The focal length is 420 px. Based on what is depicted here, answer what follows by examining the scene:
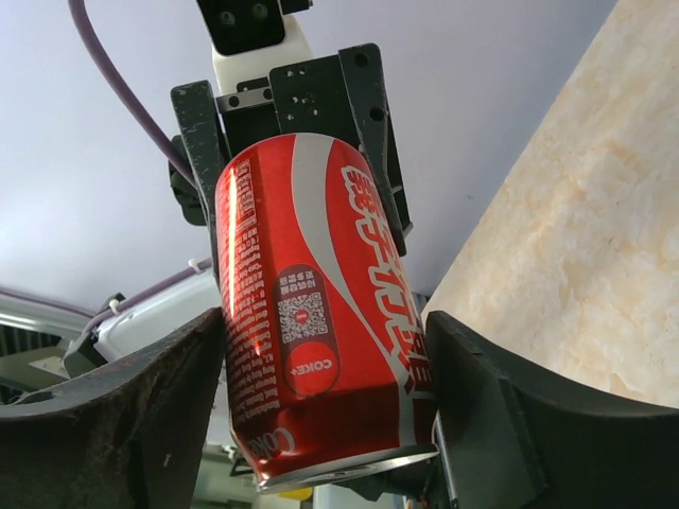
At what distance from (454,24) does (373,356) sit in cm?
51.8

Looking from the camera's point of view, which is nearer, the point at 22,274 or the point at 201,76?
the point at 201,76

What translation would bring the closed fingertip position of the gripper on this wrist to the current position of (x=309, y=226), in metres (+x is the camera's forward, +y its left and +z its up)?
(-0.026, 0.005, 0.029)

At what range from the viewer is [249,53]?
0.764 ft

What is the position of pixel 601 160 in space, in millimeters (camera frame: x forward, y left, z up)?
(396, -252, 94)

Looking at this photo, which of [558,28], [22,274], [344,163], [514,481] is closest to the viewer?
[514,481]

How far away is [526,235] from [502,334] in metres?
0.117

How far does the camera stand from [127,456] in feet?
0.239

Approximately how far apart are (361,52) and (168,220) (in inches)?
21.49

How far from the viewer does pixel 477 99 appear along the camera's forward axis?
55.1 cm

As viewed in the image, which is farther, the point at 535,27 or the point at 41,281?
the point at 41,281

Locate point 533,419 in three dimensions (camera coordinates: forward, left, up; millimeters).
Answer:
(70, -33, -27)

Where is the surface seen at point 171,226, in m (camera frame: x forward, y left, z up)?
(0.683, 0.277, 0.052)

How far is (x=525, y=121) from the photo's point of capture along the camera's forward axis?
0.562m

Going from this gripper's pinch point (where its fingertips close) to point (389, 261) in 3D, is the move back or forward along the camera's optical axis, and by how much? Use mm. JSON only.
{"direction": "back", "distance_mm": 20}

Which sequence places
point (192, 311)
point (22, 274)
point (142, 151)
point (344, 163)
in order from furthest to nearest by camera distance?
point (22, 274), point (142, 151), point (192, 311), point (344, 163)

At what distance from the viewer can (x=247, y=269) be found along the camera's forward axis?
123 mm

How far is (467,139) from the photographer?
0.584 metres

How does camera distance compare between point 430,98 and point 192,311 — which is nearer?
point 192,311

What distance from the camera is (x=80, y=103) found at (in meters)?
0.557

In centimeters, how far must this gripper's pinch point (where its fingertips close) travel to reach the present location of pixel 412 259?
59.2

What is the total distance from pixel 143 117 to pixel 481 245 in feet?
1.536

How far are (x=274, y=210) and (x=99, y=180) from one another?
0.621 m

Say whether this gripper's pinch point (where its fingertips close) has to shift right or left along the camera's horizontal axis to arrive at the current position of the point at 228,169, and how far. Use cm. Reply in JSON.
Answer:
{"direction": "left", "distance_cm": 3.7}

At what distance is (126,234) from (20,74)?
0.263 meters

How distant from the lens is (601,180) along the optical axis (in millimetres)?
390

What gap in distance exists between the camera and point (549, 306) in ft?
1.356
